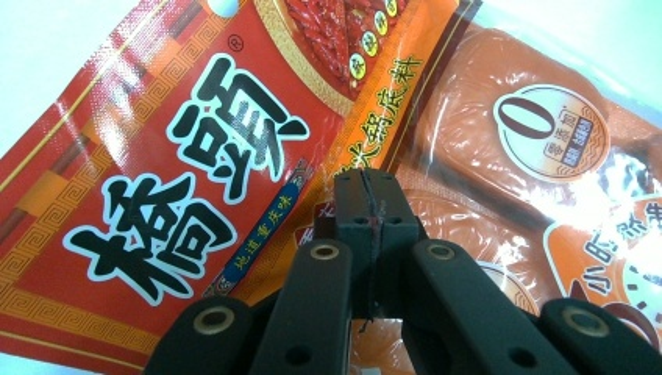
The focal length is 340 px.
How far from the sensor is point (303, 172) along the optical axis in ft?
0.379

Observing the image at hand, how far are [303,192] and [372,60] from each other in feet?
0.181

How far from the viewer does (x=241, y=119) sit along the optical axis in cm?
12.0

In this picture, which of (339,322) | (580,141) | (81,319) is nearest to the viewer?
(339,322)

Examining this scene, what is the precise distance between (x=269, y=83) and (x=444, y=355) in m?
0.101

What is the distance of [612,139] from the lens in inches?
5.53

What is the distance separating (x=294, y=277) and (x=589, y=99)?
15.0cm

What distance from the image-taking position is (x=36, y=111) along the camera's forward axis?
0.396 feet

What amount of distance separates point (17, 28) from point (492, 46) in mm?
182

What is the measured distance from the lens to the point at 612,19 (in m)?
0.154

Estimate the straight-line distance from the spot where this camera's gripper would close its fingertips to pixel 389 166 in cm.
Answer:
1.9

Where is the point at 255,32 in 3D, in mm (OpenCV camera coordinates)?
(-27, -56, 121)

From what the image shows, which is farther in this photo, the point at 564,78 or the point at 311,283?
the point at 564,78

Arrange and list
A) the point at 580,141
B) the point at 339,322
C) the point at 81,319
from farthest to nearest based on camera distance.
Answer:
the point at 580,141
the point at 81,319
the point at 339,322

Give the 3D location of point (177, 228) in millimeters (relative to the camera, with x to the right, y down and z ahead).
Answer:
(-51, 14, 112)

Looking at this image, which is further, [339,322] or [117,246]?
[117,246]

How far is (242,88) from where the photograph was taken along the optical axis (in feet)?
0.396

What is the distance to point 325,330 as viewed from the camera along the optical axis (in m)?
0.051

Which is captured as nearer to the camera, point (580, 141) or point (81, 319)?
point (81, 319)

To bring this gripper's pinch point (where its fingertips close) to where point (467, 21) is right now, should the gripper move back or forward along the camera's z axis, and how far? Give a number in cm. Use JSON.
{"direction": "forward", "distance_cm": 2.3}

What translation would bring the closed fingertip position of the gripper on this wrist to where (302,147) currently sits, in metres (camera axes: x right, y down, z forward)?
(-0.020, -0.022, 0.012)

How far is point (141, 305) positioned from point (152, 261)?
0.046ft

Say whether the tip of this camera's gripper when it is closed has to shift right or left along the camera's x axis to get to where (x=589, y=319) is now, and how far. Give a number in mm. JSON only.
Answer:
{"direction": "right", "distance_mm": 33}

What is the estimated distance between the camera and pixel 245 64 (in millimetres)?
121

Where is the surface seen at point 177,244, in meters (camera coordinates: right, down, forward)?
(-0.051, 0.019, 0.112)

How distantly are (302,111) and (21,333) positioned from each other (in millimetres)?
111

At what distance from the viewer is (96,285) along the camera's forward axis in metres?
0.104
